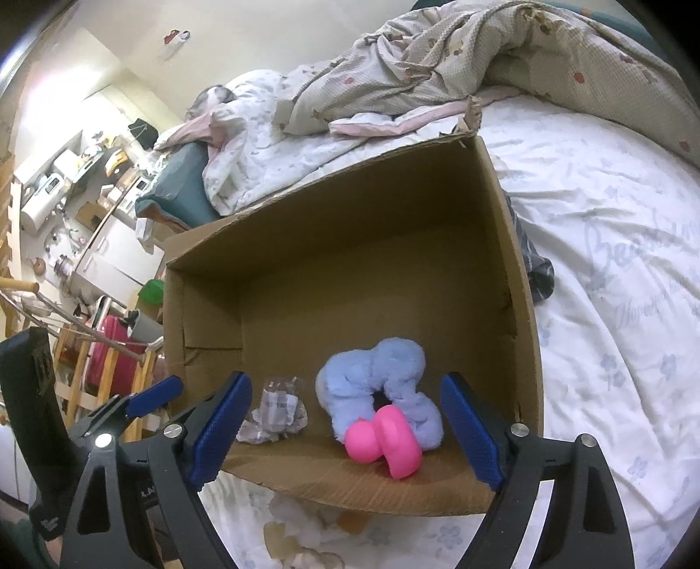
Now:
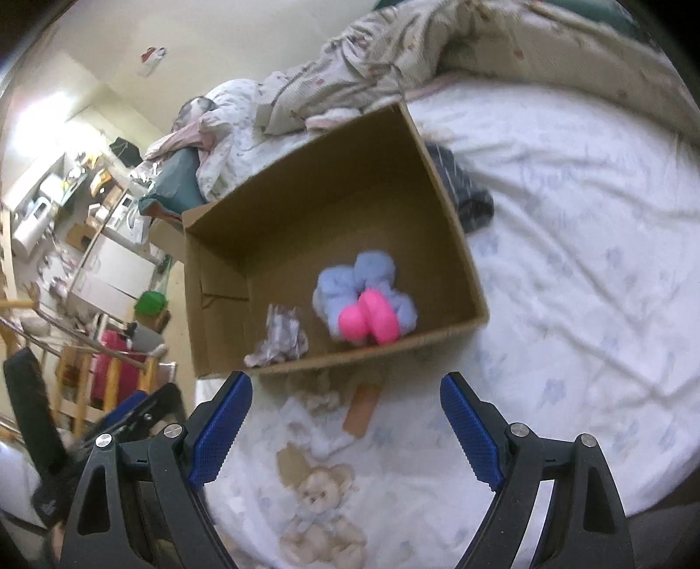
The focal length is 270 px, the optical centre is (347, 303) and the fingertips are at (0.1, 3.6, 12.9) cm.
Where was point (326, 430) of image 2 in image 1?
[319, 518]
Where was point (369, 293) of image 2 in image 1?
[388, 411]
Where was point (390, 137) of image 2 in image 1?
[450, 178]
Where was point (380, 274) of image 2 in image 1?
[405, 375]
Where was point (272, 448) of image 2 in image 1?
[259, 517]
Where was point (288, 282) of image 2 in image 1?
[288, 341]
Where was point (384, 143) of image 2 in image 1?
[439, 183]
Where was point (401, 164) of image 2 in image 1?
[453, 214]
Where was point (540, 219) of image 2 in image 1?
[601, 304]
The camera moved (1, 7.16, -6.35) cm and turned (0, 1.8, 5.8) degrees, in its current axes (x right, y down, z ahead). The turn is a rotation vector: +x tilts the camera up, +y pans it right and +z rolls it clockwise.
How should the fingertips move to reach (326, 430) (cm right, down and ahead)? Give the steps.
Same point in image 1: (319, 518)
Lens distortion: too large to triangulate
Depth by eye: about 25.5 cm
Right of the camera: about -2.2 cm
Down from the camera: about 13.0 cm
From the fingertips = (right, down, depth) - fingertips = (-2.2, 13.0, 25.5) - (0.1, 3.6, 12.9) = (-2.3, 9.4, 12.6) cm
Would closing now pinch that exact spot? no
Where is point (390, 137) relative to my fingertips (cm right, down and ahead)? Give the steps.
Same point in image 1: (450, 178)
Lens distortion: large, but it mostly cancels out here
Corrected for the turn = (450, 178) rotated by (0, -1.8, -5.8) degrees = (427, 170)
Parallax in x = 427 - 390 = 37 px
Pixels from centre = 427 - 347 = 80 px
Depth = (focal length * move right - pixels from centre * move ahead) / parallax = (270 * 1 - 80 * (-6.35)) / 37 = (270 - (-508)) / 37 = 778 / 37 = 21.0 cm
Right of the camera: about 3.9 cm
Down from the camera: about -15.1 cm
From the fingertips = (right, down, depth) - fingertips = (3.9, -15.1, 21.0) - (0.1, 3.6, 12.9) = (3.8, -18.7, 8.1) cm
Would closing now pinch that exact spot? no
